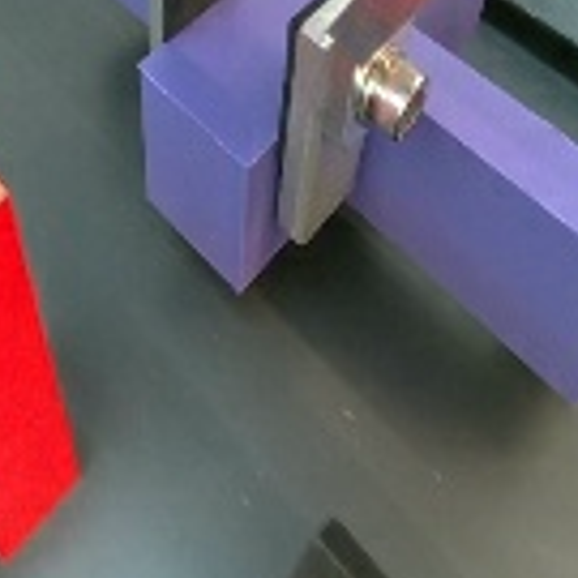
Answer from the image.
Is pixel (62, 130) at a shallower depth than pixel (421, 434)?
no
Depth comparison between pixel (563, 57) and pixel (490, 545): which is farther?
pixel (563, 57)
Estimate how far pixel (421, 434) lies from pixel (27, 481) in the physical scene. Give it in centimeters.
8.4
